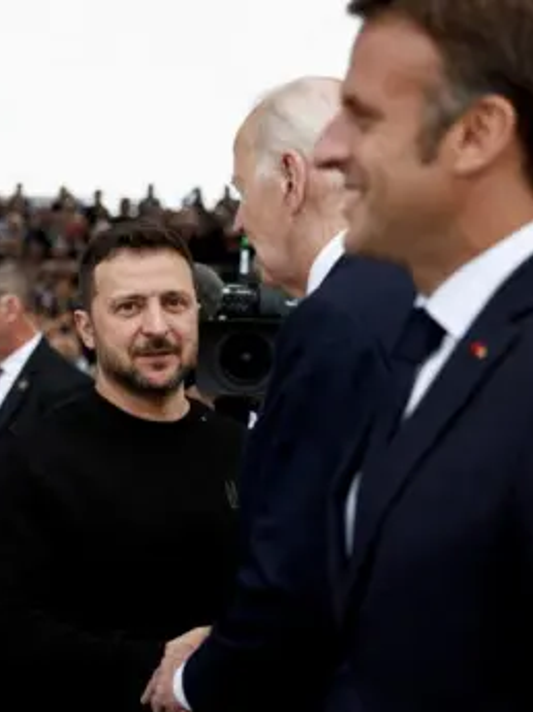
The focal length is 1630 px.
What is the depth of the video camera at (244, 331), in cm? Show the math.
Opposite edges: (243, 273), (243, 420)
Physical size ≈ 32.5 cm
Size in the image = 420 - 273 = 147 px
Distance from the camera = focal length · physical size / size in the image = 1630 · 32.5 / 147 = 360.4 cm
